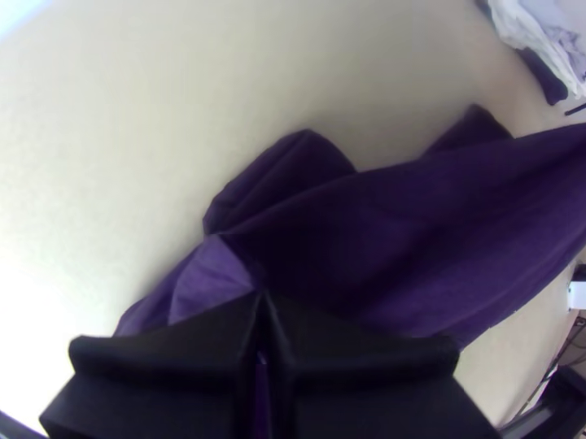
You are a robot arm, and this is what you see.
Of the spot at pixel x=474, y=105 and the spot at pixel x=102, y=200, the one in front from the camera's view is the spot at pixel x=102, y=200.
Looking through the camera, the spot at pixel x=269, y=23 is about 0.212 m away.
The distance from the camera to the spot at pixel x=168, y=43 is 0.188 m.
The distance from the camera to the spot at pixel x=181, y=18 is 0.193 m.
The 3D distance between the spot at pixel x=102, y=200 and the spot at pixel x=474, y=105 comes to 0.384 m.
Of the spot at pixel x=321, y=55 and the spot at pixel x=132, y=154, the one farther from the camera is the spot at pixel x=321, y=55.
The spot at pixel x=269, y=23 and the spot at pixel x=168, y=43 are 0.093 m apart.
